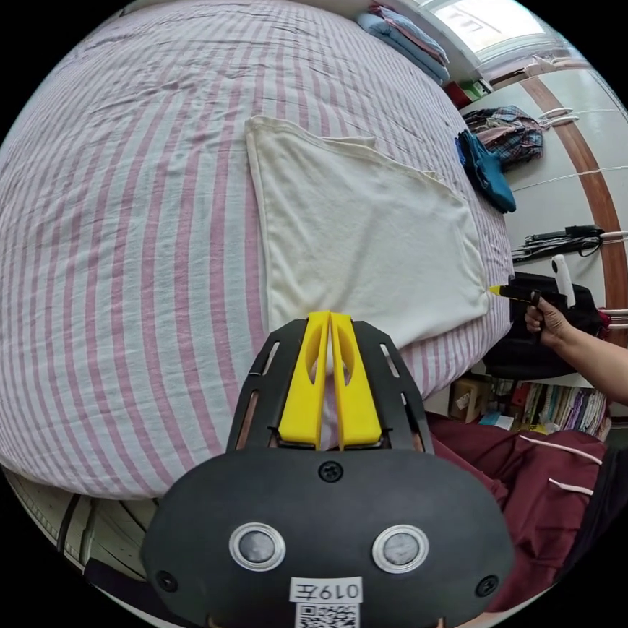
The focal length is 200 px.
**Question:** Tell me the distance between point <332, 289> and point <428, 173>. Report lengths in cm. Round it. Return JSON.
**Answer:** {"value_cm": 38}

**Question:** Camera distance of point <211, 259>? Report lengths in cm. Round it. Return JSON.
**Answer:** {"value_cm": 18}

**Question:** Quick one: depth of point <332, 289>? Report lengths in cm. Round it. Return JSON.
**Answer:** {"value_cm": 22}

**Question:** Q: distance between point <211, 259> and point <257, 475>? Report lengths in cm. Round it. Return JSON.
**Answer:** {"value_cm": 19}

